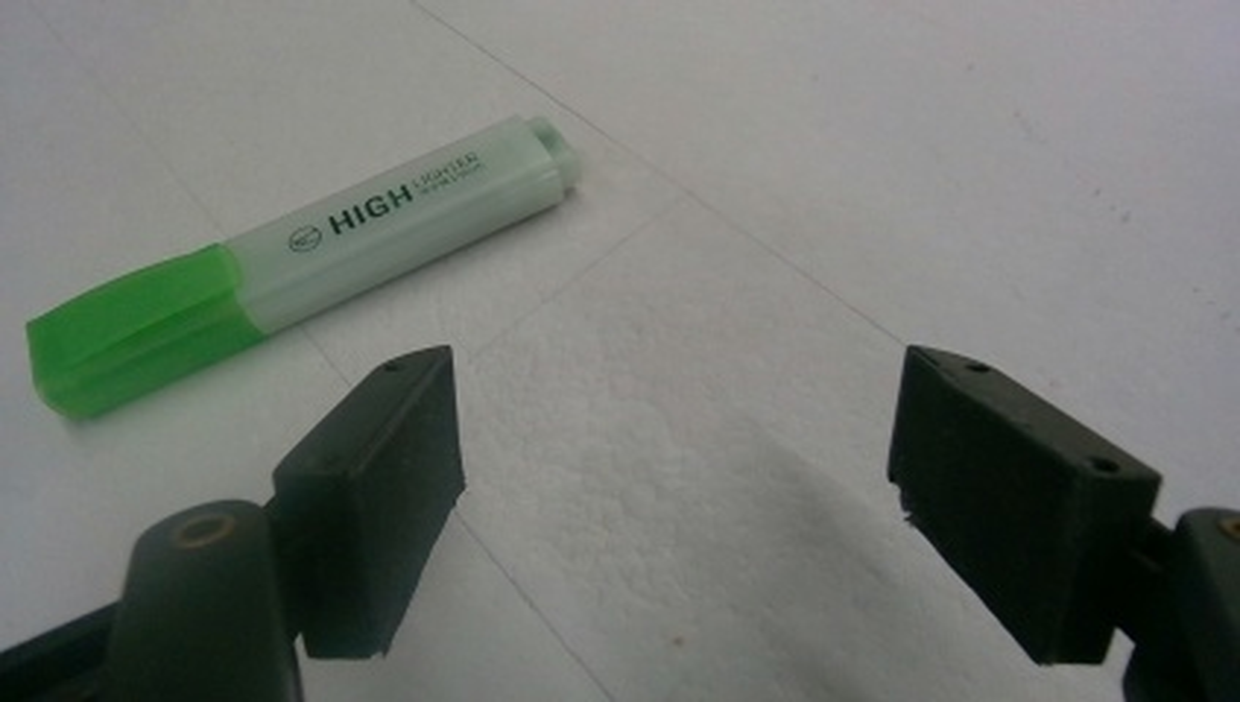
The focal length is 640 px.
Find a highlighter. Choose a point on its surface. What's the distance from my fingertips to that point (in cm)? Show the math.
Where the fingertips would meet: pixel (669, 387), depth ~ 11.2 cm
Highlighter: pixel (299, 255), depth ~ 13.6 cm
Forward = object depth - fingertip depth = 13.6 - 11.2 = 2.4 cm
Right of the fingertips ~ -7.7 cm
Down from the fingertips ~ -2.7 cm
Distance = sqrt(forward**2 + right**2 + down**2) = sqrt(2.4**2 + (-7.7)**2 + (-2.7)**2) = 8.5 cm
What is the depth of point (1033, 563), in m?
0.069
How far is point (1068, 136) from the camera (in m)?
0.173
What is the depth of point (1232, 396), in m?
0.132
